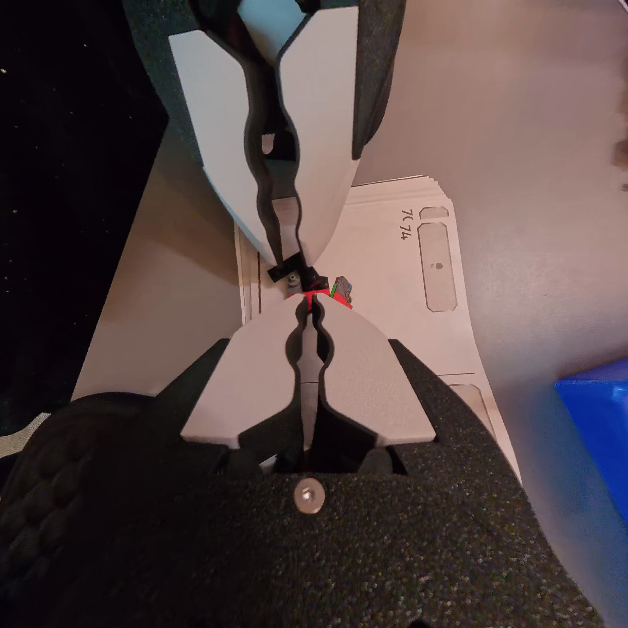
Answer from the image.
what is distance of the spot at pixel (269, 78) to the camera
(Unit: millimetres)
120

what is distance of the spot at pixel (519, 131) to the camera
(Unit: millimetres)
169

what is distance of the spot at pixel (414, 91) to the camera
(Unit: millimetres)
181

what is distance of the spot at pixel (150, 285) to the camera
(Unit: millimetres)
173

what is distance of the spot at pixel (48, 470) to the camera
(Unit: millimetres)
139

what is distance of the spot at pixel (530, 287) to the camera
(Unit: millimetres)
152

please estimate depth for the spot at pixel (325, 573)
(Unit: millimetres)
41

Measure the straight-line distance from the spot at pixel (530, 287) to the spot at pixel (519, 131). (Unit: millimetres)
103

